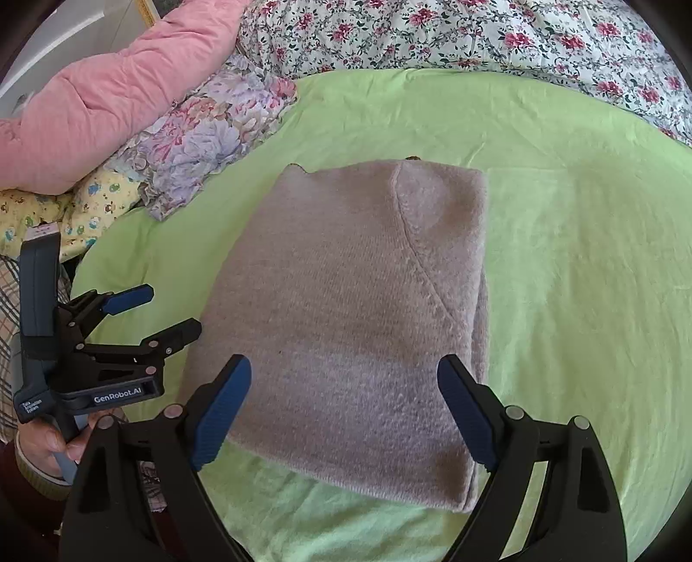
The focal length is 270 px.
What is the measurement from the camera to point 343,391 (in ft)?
0.482

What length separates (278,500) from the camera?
0.478 feet

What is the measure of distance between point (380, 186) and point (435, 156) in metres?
0.155

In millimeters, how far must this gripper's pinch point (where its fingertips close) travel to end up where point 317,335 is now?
39

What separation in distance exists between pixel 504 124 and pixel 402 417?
1.408 ft

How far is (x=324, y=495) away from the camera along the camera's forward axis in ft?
0.467

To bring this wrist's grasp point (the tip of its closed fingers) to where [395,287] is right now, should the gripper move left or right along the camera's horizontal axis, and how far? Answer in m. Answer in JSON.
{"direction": "right", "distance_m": 0.031}

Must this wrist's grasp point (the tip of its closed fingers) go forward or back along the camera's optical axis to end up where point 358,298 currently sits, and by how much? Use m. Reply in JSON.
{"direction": "forward", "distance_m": 0.038}

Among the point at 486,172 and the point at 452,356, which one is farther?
the point at 486,172

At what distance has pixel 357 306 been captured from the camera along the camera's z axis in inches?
6.48

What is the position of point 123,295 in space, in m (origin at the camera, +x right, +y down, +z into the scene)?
(-0.206, 0.008, 0.186)

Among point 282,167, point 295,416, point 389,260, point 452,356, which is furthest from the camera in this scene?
point 282,167

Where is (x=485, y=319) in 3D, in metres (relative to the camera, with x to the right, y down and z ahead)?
(0.097, 0.022, 0.163)

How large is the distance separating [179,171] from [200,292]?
1.157 ft

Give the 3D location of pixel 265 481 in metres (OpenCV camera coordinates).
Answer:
(-0.060, 0.148, 0.156)

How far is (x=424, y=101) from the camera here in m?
0.377

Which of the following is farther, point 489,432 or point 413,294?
point 413,294

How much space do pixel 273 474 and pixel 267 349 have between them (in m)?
0.099

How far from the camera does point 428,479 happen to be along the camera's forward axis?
0.112 metres

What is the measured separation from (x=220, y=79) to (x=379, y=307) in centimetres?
70.0

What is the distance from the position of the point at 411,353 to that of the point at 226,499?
0.195m

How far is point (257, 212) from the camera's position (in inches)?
10.41

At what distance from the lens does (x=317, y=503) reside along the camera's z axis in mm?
140

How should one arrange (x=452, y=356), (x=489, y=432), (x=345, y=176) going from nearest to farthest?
(x=489, y=432)
(x=452, y=356)
(x=345, y=176)

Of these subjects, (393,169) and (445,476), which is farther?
(393,169)

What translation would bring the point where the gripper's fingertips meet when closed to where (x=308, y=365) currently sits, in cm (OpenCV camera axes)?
(-2.3, 1.2, 2.9)

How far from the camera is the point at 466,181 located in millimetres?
197
